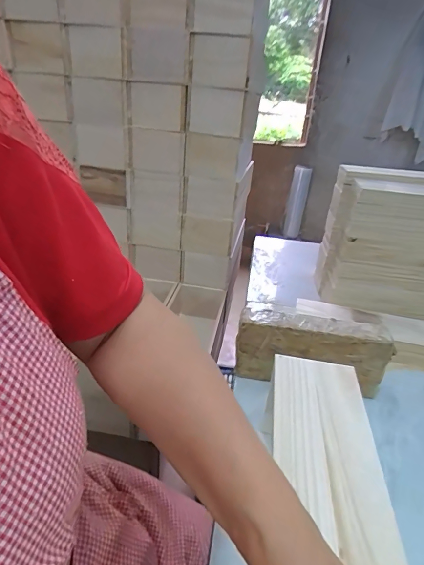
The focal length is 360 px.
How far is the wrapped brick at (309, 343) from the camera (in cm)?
53.2
